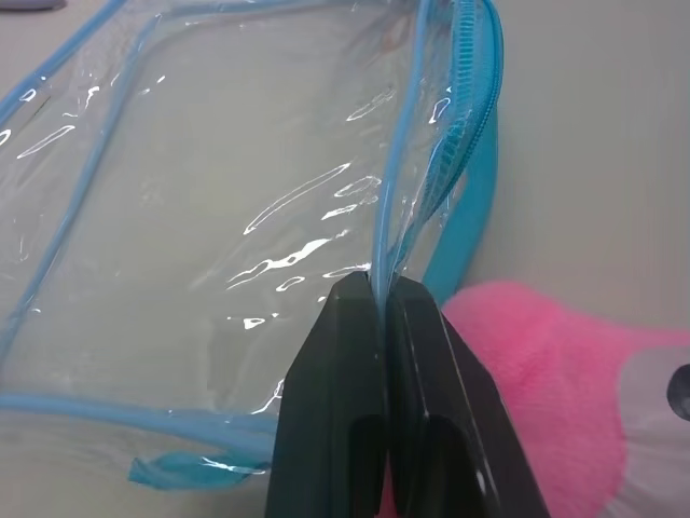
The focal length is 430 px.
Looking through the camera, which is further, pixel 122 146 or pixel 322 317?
pixel 122 146

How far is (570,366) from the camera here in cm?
9.4

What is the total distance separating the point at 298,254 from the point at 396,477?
0.09 m

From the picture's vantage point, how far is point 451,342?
69 millimetres

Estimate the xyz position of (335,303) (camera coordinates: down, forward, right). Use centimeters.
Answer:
(0.8, 7.7, -0.2)

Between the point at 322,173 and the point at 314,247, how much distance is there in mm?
35

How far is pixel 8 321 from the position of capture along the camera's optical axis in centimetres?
16.9

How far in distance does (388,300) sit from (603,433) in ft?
0.17

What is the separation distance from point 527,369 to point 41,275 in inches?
7.47

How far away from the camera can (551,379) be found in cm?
9.2

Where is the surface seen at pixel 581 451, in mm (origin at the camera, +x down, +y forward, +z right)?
(38, 83, 47)

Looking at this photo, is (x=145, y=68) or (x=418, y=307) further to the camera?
(x=145, y=68)

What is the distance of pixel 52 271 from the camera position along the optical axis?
17.9 centimetres

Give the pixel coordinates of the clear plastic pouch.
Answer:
(216, 216)

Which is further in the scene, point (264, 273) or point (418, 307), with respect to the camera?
point (264, 273)

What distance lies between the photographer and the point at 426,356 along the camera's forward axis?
2.61 inches

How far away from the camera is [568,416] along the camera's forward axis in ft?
0.28

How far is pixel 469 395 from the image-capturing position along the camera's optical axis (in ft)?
0.20
